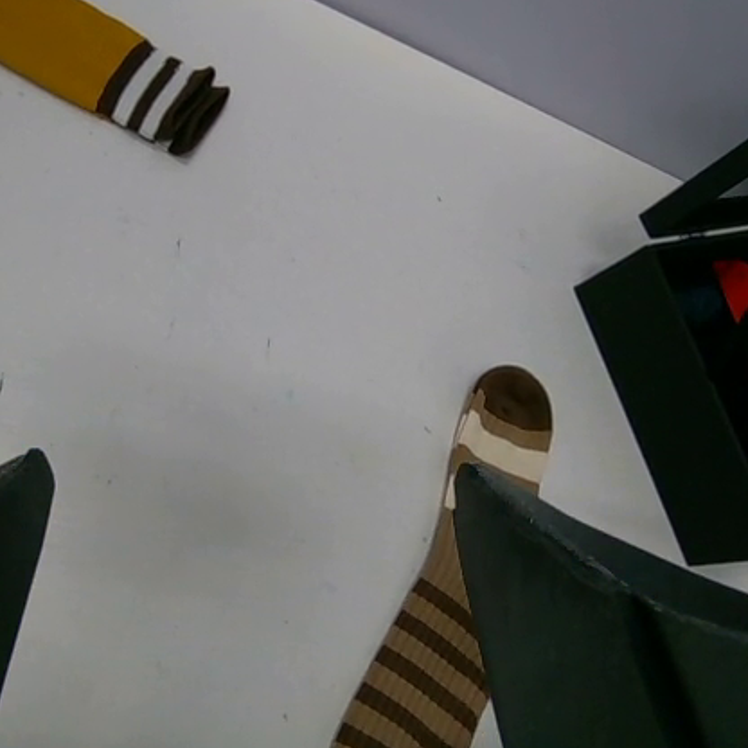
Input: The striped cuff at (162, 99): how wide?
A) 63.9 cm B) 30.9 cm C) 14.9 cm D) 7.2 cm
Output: D) 7.2 cm
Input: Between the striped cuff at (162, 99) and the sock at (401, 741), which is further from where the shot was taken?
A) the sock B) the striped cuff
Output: B) the striped cuff
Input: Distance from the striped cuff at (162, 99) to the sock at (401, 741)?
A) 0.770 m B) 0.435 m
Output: B) 0.435 m
